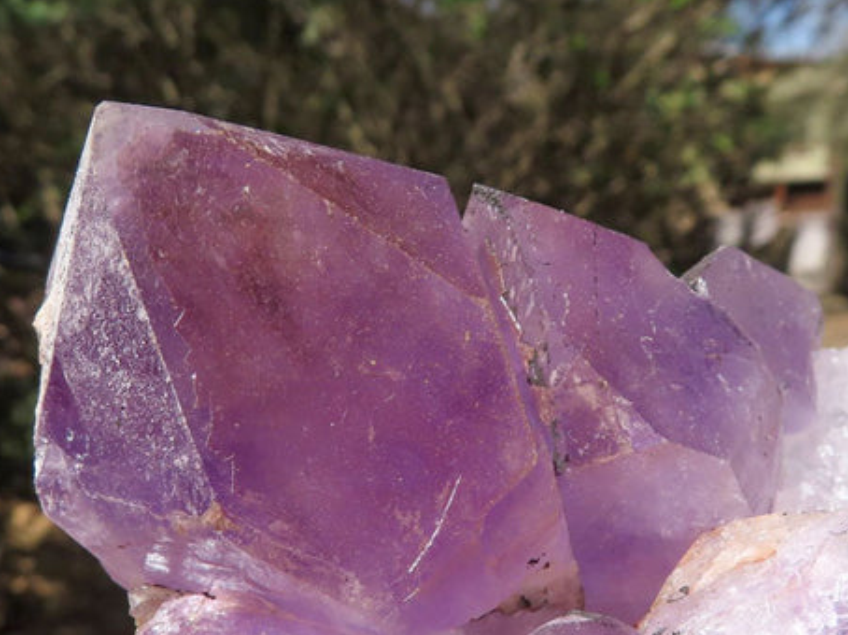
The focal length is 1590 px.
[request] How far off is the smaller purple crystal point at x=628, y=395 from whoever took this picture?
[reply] Around 0.122 m
